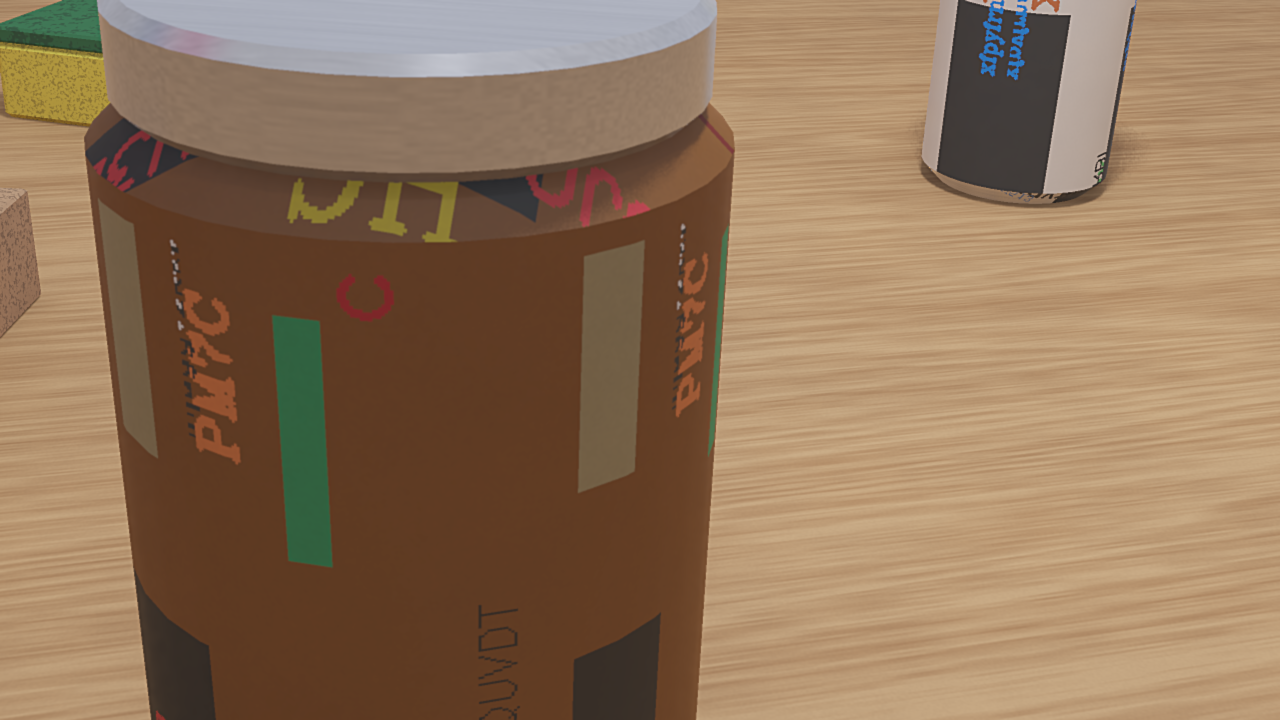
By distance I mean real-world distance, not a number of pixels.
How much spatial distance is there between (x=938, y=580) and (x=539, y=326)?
0.18m

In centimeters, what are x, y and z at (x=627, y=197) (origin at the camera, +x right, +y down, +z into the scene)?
(-0.1, -1.9, 18.9)

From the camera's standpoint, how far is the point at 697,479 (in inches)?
8.73

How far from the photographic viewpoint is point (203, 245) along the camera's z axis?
18.3 centimetres

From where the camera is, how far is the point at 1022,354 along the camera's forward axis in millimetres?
443

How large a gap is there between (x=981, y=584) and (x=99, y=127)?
0.688ft

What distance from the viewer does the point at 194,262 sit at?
0.605 ft

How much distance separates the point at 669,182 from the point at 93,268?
0.32m

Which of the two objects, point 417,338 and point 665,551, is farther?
point 665,551

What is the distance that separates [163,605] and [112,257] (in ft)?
0.16

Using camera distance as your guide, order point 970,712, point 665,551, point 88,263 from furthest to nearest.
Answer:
1. point 88,263
2. point 970,712
3. point 665,551

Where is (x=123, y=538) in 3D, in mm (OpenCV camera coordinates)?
(-111, 38, 340)

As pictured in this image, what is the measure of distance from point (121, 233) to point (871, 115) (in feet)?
1.60

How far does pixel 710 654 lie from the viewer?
31.1 centimetres

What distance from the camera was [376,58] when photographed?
0.569 ft

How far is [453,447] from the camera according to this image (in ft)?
0.62

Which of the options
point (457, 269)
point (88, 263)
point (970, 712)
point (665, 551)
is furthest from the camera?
point (88, 263)

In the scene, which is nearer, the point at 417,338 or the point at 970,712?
the point at 417,338

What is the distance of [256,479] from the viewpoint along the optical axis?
194mm

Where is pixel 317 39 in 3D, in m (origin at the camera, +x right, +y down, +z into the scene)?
(-0.036, -0.036, 0.178)

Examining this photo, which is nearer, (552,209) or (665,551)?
(552,209)

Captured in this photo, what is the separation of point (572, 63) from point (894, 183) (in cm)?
40.6

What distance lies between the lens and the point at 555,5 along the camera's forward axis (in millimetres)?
197
